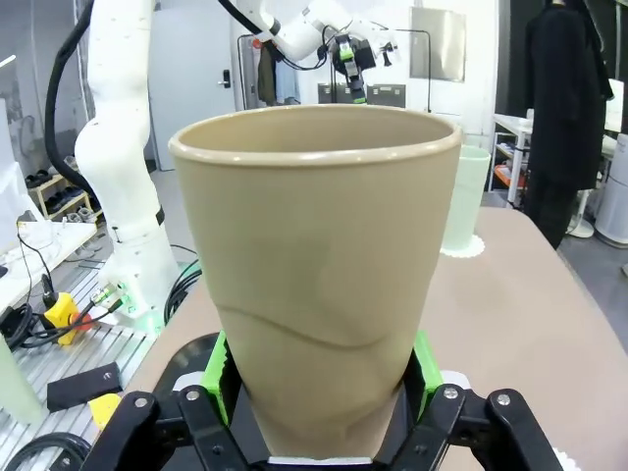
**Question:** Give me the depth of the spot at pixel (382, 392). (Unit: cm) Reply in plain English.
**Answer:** The spot at pixel (382, 392) sits 10.7 centimeters from the camera.

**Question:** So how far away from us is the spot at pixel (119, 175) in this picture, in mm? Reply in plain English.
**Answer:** The distance between the lens and the spot at pixel (119, 175) is 496 millimeters.

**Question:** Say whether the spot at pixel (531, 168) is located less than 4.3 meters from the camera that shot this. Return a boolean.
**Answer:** True

